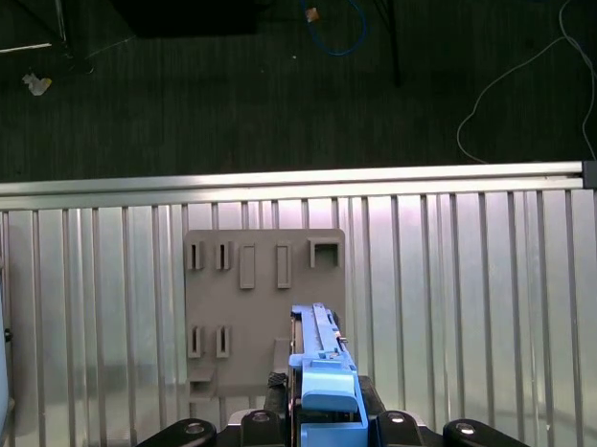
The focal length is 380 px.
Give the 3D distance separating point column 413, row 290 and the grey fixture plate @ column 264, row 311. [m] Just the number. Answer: 0.20
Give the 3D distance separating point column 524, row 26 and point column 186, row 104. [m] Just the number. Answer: 1.25
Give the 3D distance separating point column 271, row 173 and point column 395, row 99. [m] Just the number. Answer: 1.00
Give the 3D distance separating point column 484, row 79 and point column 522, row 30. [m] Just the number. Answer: 0.24
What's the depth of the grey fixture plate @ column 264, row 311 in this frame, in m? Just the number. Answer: 0.49
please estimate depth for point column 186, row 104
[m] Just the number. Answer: 1.32
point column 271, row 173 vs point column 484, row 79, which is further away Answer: point column 484, row 79
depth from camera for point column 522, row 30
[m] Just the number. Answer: 1.38
